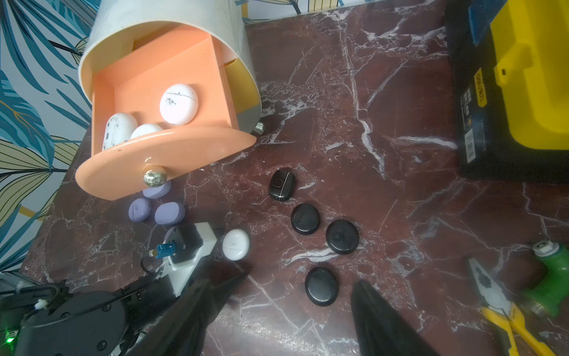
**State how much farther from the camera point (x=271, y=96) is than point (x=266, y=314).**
around 13.8 centimeters

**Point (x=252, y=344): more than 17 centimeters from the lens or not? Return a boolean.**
true

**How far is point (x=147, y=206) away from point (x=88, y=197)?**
around 22.9 centimeters

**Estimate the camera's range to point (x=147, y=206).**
around 43.8 centimeters

